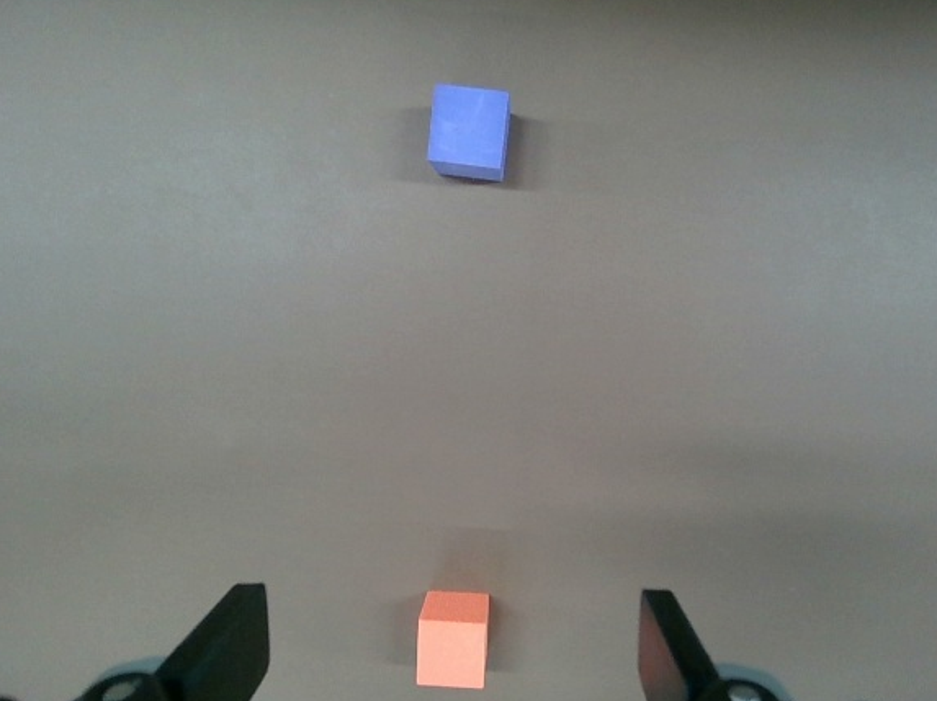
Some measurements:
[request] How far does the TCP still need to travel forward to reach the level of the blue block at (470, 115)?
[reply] Approximately 0.363 metres.
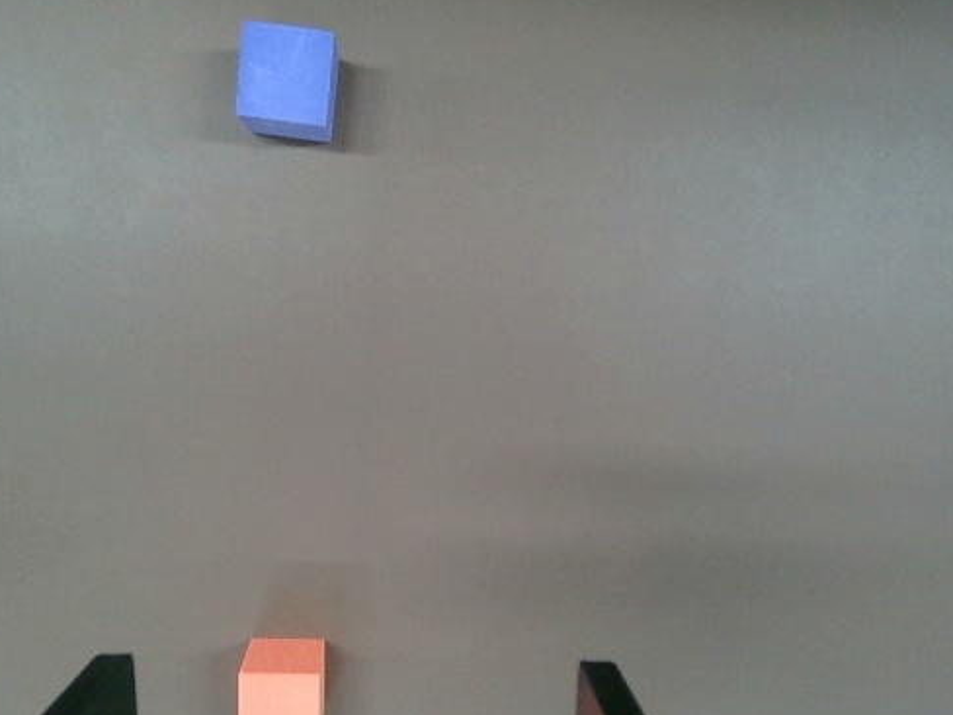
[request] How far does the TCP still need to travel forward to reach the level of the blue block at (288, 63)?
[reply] Approximately 0.356 metres.
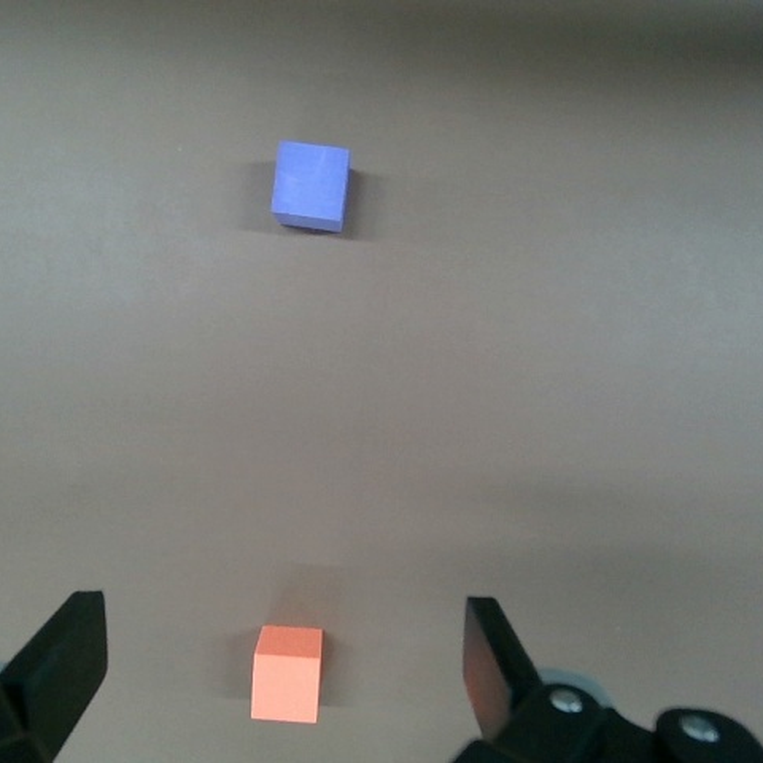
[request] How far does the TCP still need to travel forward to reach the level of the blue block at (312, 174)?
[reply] Approximately 0.376 metres.
